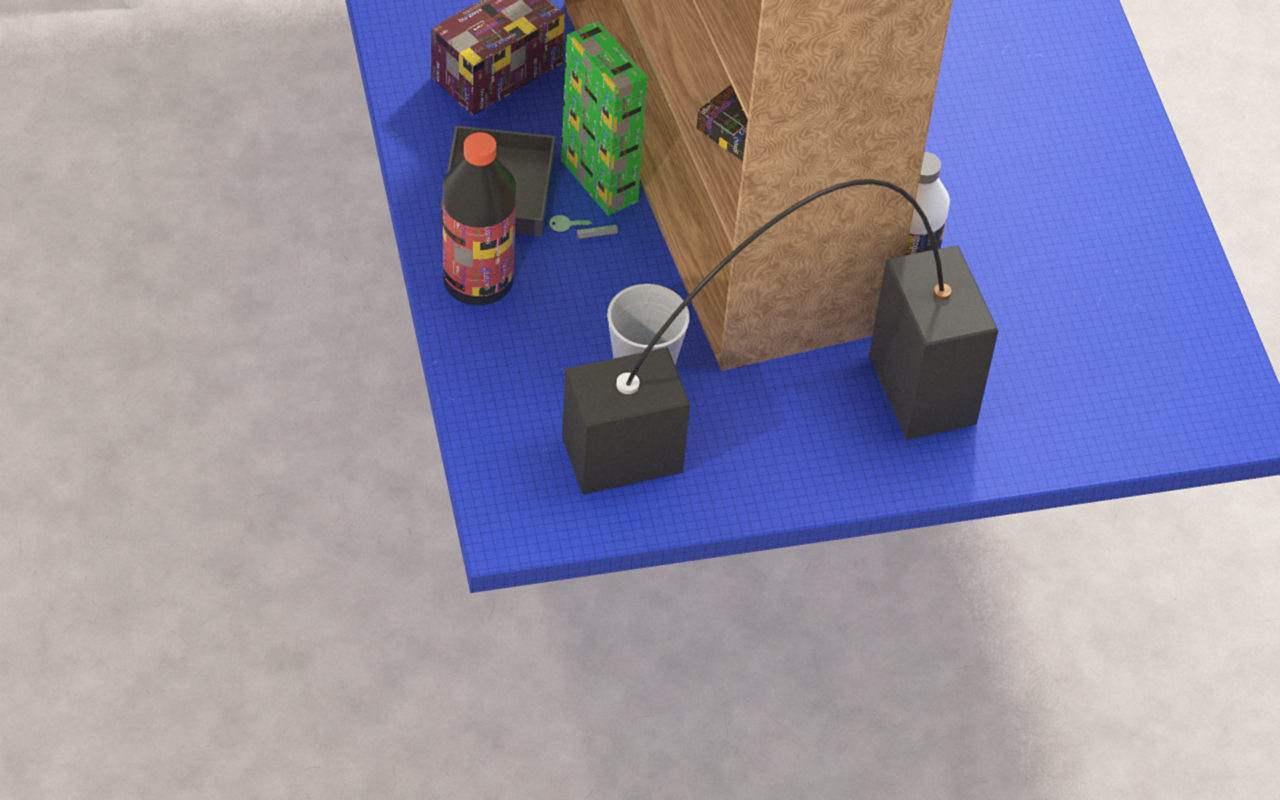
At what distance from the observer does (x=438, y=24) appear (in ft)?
10.34

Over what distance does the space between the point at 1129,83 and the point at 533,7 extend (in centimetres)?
63.6

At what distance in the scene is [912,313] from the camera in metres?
2.85

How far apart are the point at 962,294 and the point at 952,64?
0.46 meters

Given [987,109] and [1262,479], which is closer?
[987,109]

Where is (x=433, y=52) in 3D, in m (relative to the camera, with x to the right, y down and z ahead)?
(-0.213, -0.358, 3.172)

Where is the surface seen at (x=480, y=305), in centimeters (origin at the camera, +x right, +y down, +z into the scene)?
(-15.7, -9.3, 302.6)

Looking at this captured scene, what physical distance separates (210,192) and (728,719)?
105.5cm

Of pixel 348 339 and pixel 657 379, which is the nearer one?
pixel 657 379

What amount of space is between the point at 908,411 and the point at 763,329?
16.1cm

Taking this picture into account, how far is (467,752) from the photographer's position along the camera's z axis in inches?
143.14

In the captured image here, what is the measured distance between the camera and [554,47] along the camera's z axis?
125.88 inches

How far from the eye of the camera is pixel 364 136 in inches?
165.91

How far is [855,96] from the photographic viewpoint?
2.73m

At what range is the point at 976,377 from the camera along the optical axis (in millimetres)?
2901

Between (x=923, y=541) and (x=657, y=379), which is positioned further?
(x=923, y=541)

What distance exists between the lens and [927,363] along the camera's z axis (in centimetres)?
285.8

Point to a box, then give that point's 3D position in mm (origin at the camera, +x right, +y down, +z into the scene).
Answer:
[603,117], at (-36, -276, 3008)
